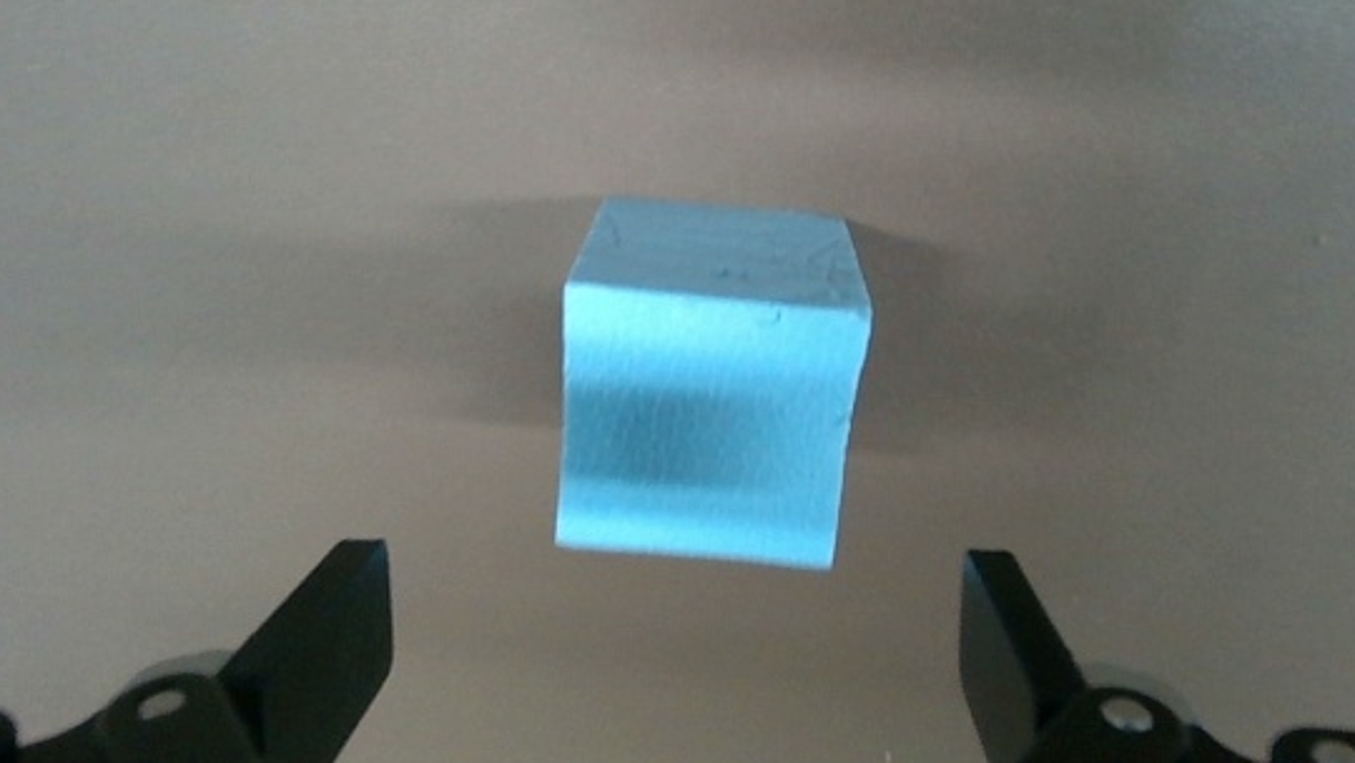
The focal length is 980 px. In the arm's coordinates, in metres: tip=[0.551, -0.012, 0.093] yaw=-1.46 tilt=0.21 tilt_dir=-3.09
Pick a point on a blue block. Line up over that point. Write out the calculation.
Blue block: at (708, 392)
Where the gripper would land: (686, 511)
Gap right in the picture ~ 0.005 m
Gap up in the picture ~ 0.026 m
Picture right, in the arm's axes = (cos(yaw), sin(yaw)) = (cos(-1.46), sin(-1.46)) = (0.111, -0.994)
Picture up, in the arm's axes = (-sin(yaw), cos(yaw)) = (0.994, 0.111)
Move = gap right * picture right + gap up * picture up = 0.005 * (0.111, -0.994) + 0.026 * (0.994, 0.111) = (0.026, -0.002) m
Target = tip + move = (0.551, -0.012) + (0.026, -0.002) = (0.577, -0.014) m
Length of the move = sqrt(0.026**2 + (-0.002)**2) = 0.026 m
Lined up before moving (within 0.02 m)? 0.026 >= 0.02, so no
